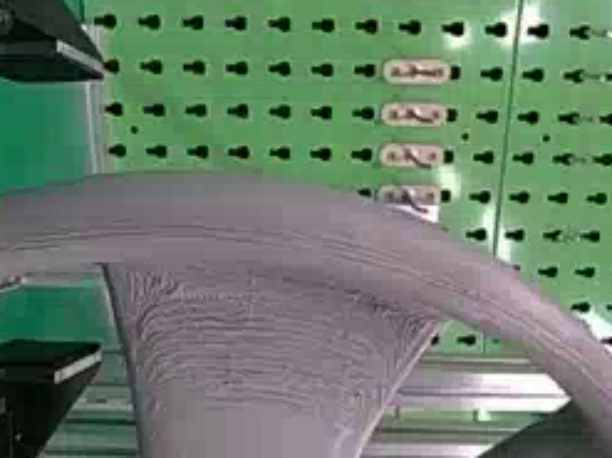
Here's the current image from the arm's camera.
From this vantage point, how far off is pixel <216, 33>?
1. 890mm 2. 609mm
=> 2
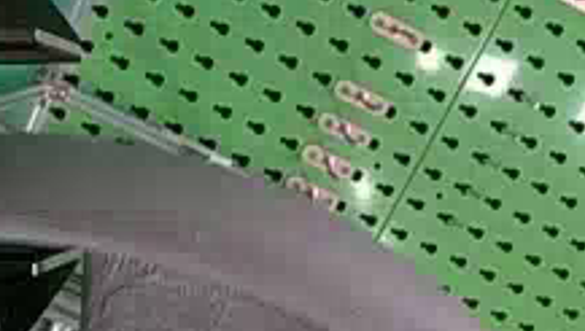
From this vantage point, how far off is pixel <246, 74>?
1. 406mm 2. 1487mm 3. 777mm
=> 3
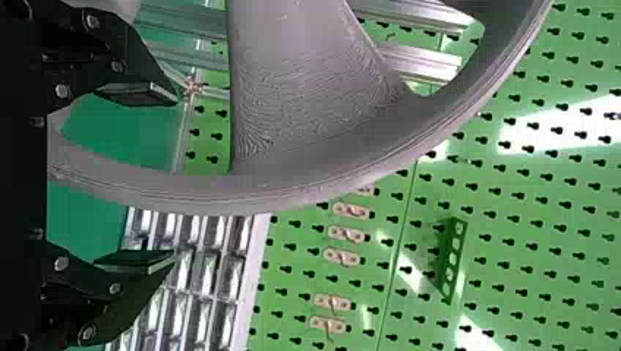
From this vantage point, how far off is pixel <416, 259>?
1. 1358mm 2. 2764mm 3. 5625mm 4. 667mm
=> 4
